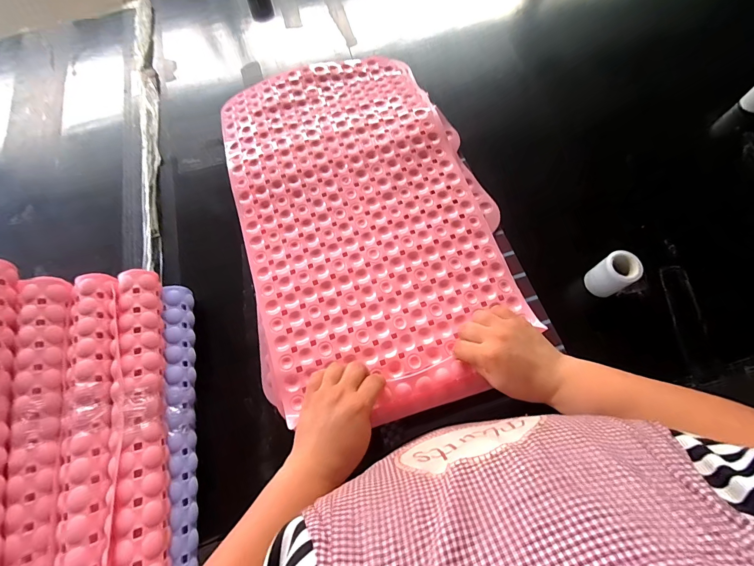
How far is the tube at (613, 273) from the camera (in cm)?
51.0
